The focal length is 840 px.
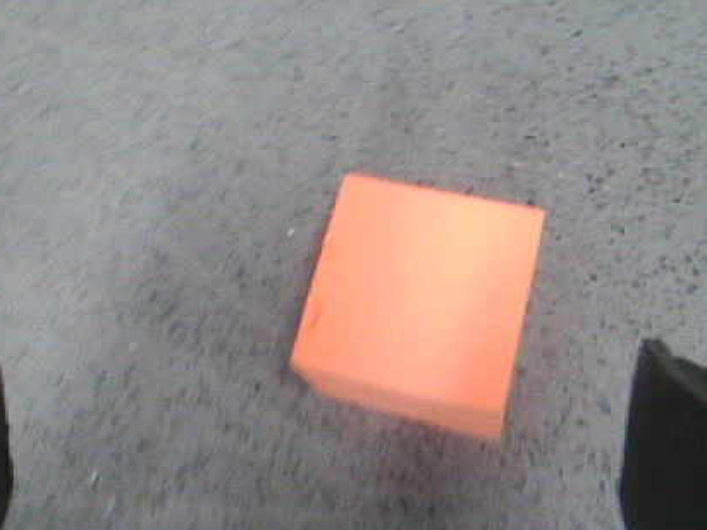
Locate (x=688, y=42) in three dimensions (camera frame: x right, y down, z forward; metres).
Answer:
(0.125, -0.084, 0.321)

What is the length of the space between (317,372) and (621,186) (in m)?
0.136

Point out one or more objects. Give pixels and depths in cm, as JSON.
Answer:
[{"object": "orange cube", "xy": [424, 301], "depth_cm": 24.3}]

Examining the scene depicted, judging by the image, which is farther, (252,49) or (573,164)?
(252,49)

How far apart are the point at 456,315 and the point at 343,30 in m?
0.159

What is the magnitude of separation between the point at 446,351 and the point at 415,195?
4.8cm

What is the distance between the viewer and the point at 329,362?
0.242 meters

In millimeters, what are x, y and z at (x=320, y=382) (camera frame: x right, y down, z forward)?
(-10, 37, 269)

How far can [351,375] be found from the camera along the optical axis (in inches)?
9.46

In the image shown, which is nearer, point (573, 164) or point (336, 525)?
point (336, 525)

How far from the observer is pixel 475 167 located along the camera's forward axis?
31.8cm

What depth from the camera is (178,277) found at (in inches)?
12.72

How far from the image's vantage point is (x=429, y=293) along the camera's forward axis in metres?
0.243

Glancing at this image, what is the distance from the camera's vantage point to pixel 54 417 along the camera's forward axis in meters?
0.313

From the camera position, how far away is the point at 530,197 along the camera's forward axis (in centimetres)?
31.1

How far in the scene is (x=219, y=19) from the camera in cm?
35.9

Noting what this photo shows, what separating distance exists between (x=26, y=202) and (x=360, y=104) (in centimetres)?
14.4

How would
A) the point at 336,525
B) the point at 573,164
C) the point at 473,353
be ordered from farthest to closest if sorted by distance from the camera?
the point at 573,164
the point at 336,525
the point at 473,353
